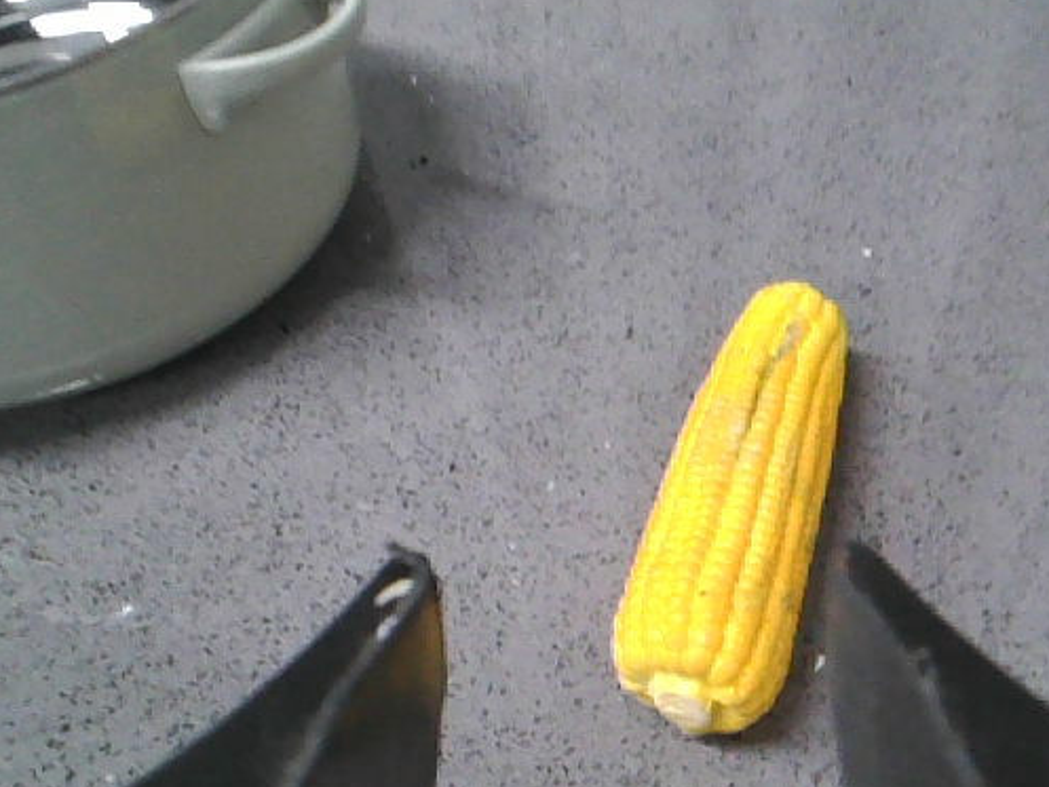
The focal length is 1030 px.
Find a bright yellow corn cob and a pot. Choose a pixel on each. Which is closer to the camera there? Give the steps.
Bright yellow corn cob: at (708, 619), depth ≈ 26.6 cm
Pot: at (153, 119), depth ≈ 31.5 cm
Depths: 26.6 < 31.5
Closer to the camera: bright yellow corn cob
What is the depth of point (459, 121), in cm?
49.8
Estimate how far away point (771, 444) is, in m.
0.303
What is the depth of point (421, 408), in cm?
37.7
